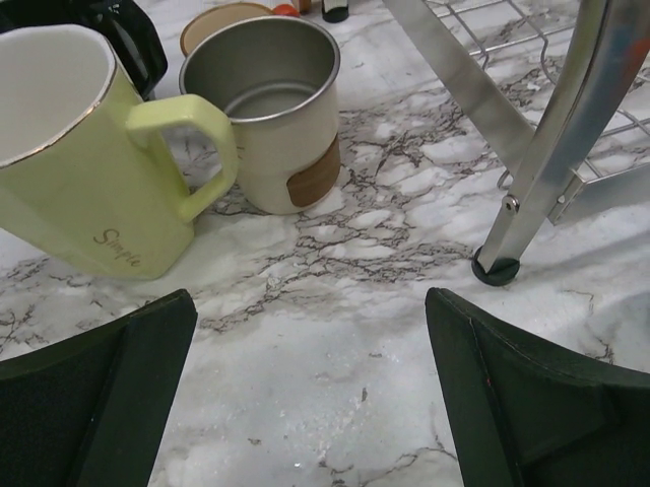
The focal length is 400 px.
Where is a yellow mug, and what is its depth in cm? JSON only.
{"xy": [95, 193], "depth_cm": 15.5}
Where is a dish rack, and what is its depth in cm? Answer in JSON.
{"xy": [554, 182], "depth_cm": 14.6}
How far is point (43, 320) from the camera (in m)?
0.226
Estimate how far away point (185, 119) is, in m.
0.152
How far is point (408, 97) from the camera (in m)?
0.285
